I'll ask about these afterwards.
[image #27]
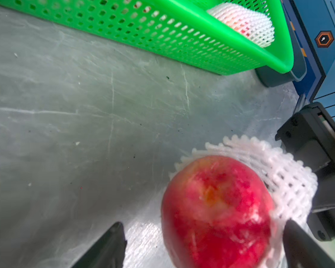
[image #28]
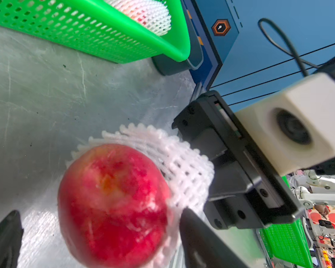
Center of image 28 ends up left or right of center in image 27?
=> right
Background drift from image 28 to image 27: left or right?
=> right
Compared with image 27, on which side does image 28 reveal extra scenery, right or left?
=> right
